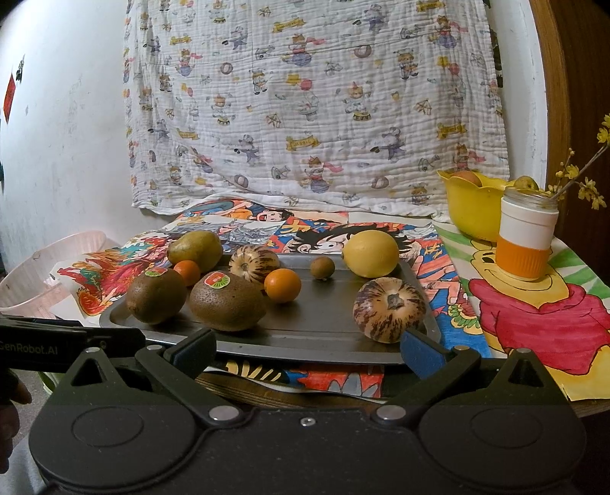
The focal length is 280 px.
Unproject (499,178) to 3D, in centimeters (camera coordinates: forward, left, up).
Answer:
(48.1, -39.9, 17.6)

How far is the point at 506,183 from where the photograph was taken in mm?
467

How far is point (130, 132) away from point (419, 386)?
0.947m

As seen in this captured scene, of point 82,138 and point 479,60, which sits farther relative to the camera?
point 82,138

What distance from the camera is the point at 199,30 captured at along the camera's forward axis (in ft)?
1.674

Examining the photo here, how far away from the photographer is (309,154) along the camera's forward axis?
565mm

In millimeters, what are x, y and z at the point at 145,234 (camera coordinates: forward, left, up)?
(469, 306, 53)

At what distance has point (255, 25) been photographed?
0.476 meters

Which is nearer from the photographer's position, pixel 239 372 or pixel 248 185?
pixel 239 372

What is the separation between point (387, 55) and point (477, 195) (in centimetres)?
33.8

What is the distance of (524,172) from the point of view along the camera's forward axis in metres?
0.464

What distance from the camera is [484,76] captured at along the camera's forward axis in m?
0.402

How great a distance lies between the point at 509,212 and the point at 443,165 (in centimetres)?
26.8

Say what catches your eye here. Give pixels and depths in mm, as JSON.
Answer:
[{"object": "small brown fruit", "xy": [322, 267], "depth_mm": 318}, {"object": "yellow bowl", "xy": [471, 209], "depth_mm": 388}, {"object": "orange-banded jar", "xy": [526, 236], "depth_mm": 267}]

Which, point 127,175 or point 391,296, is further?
point 127,175

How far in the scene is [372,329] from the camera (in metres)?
0.191

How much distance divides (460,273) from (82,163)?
1258mm

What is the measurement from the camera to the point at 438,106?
1.498ft
